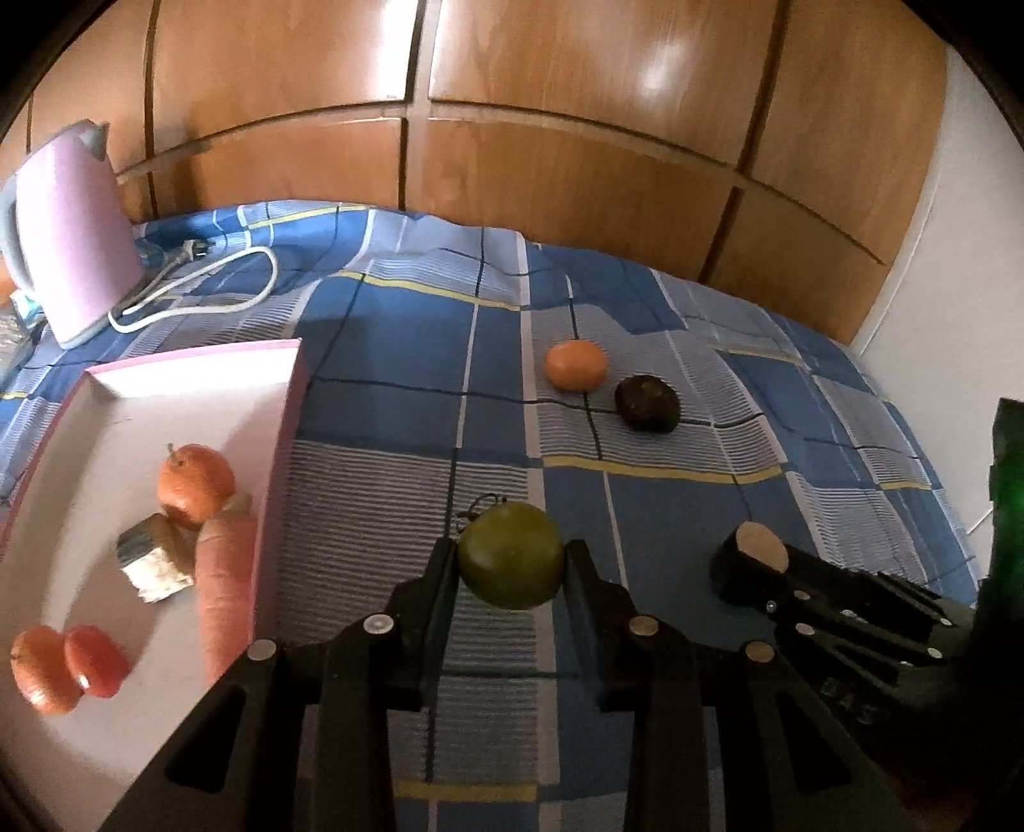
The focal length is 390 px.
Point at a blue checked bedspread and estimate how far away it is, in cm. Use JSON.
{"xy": [428, 324], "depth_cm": 27.0}
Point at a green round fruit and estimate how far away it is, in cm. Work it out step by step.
Location: (510, 550)
Endpoints: (457, 555), (564, 555)
Apparent span = 564 - 457 = 107 px
Real span ≈ 3.1 cm
Distance = focal length * real span / apparent span = 390 * 3.1 / 107 = 11.3 cm
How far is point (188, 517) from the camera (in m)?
0.118
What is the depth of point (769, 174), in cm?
31.8
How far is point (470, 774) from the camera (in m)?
0.098
